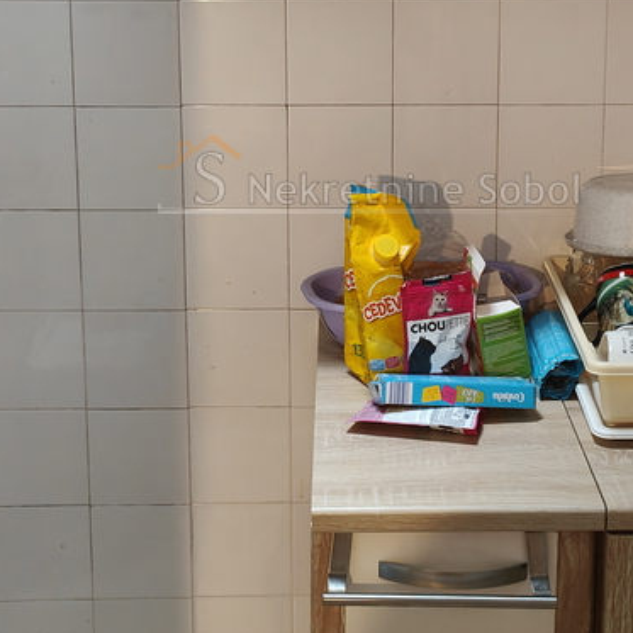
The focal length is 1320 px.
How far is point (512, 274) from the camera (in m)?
1.718
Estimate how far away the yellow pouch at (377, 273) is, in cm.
163.6
